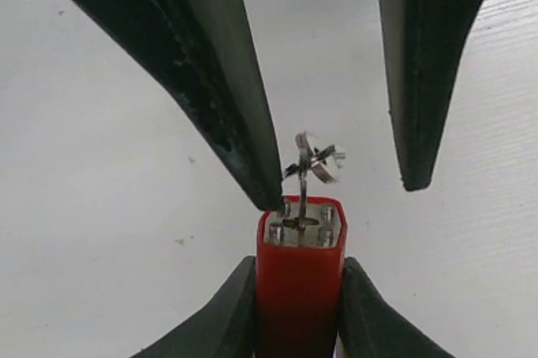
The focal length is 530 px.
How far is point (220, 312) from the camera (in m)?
0.100
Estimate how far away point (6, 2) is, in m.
0.354
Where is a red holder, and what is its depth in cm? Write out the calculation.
Position in the image: (296, 278)
Edge pixels: (257, 282), (340, 289)
Apparent span = sqrt((340 - 257)^2 + (289 - 282)^2) = 83 px
True span: about 1.7 cm
Distance from the camera = focal length * true span / apparent span = 530 * 1.7 / 83 = 10.9 cm
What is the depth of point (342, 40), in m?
0.317
